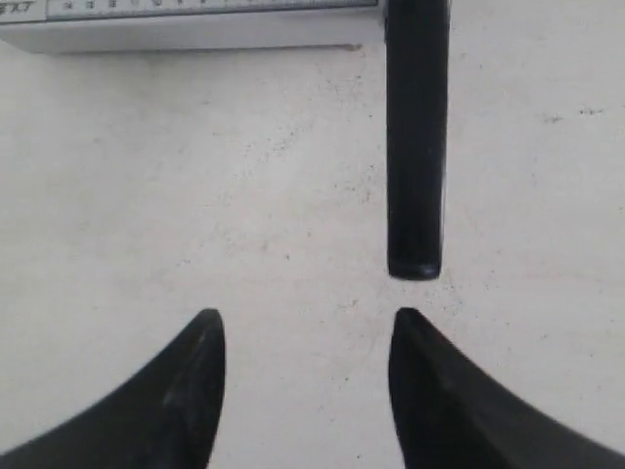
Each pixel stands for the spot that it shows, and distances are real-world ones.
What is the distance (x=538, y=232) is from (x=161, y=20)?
186 millimetres

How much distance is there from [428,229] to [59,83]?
0.210 m

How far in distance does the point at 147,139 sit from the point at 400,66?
0.144 meters

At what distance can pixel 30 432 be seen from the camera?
0.833 ft

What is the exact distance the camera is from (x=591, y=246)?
0.684 feet

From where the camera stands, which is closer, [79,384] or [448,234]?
[448,234]

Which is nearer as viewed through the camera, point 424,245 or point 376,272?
point 424,245

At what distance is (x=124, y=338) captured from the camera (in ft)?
0.807

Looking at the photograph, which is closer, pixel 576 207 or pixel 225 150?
pixel 576 207

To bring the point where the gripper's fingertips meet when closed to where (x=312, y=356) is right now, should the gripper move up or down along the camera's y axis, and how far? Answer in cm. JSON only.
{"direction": "down", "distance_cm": 3.6}

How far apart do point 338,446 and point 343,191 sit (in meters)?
0.118

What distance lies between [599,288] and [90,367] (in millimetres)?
244

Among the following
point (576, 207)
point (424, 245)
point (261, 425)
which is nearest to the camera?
point (424, 245)

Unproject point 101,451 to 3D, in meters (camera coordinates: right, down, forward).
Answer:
(-0.026, 0.030, 0.061)

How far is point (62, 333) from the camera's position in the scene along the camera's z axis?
0.827 feet

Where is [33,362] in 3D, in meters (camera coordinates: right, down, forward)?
(-0.145, 0.078, 0.254)

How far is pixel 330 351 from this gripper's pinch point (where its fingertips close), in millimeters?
113

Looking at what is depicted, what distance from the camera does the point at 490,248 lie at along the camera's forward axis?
0.216 meters

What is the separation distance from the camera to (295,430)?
0.753ft

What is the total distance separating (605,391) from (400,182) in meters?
0.137

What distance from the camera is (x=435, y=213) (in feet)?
0.512

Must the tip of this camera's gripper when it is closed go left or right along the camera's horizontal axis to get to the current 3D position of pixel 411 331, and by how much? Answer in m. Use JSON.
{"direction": "right", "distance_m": 0.022}

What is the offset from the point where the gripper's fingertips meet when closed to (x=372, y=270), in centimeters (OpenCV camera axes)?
(2.9, -0.6, 10.5)

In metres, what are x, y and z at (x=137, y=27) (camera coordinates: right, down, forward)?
(-0.075, -0.081, 0.211)

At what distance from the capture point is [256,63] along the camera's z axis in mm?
236

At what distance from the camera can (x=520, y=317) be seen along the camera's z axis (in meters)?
0.213

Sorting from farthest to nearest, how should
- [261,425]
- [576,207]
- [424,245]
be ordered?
1. [261,425]
2. [576,207]
3. [424,245]
